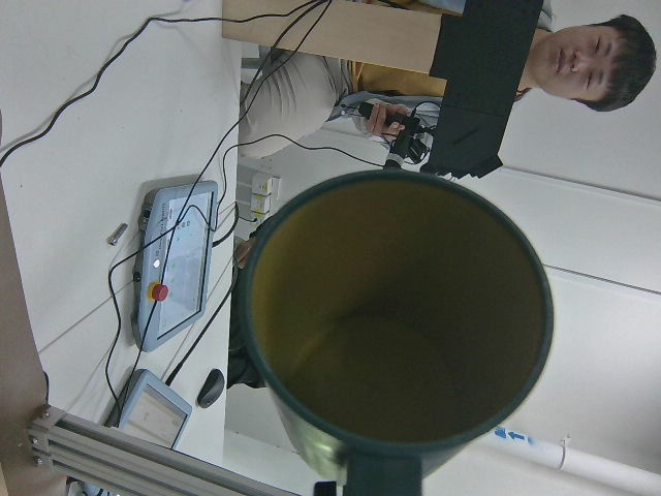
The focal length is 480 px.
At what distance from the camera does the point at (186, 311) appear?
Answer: about 961 millimeters
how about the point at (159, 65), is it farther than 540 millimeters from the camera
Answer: yes
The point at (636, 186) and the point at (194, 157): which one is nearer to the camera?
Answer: the point at (194, 157)
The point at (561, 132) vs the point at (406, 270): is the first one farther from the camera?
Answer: yes
